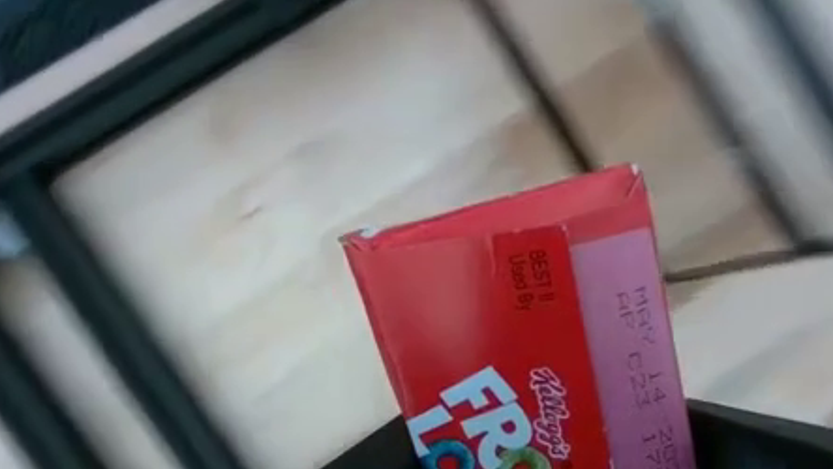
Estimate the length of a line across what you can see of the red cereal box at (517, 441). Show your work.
Physical size ≈ 3.7 cm
Edges: (425, 465), (682, 401)
Size in the image = sqrt((682 - 425)^2 + (465 - 401)^2) = 265 px
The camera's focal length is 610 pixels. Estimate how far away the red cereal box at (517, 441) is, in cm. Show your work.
Depth = focal length * physical size / size in the image = 610 * 3.7 / 265 = 8.5 cm
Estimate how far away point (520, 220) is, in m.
0.082
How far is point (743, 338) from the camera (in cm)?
32.6
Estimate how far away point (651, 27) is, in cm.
32.5
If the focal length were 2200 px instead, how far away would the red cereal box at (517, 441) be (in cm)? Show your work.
Depth = focal length * physical size / size in the image = 2200 * 3.7 / 265 = 30.7 cm
